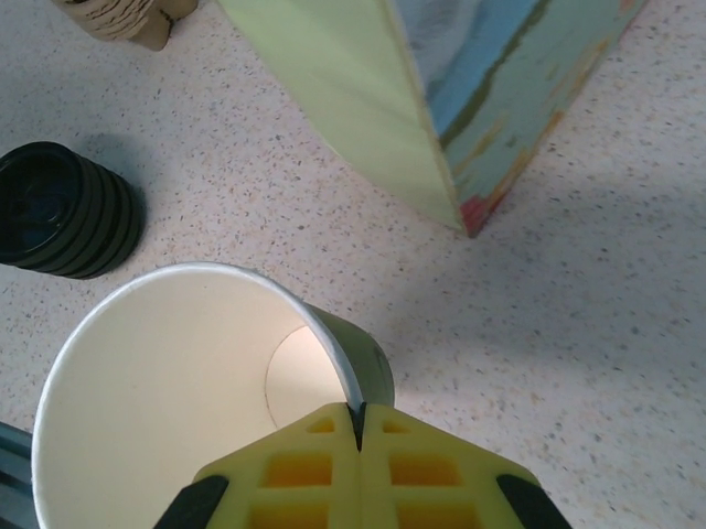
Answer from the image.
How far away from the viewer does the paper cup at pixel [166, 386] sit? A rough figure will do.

approximately 14 centimetres

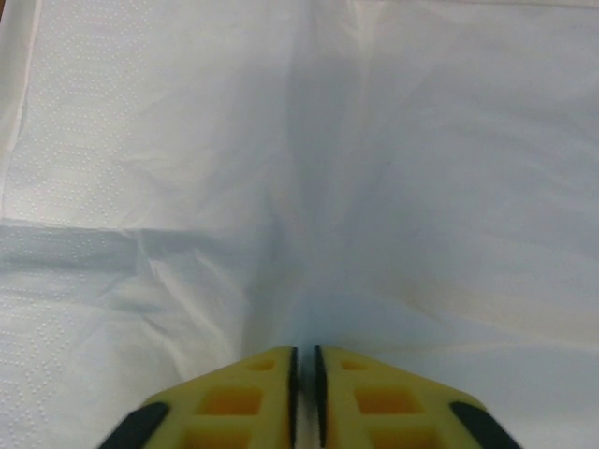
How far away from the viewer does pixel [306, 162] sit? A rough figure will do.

approximately 10 centimetres

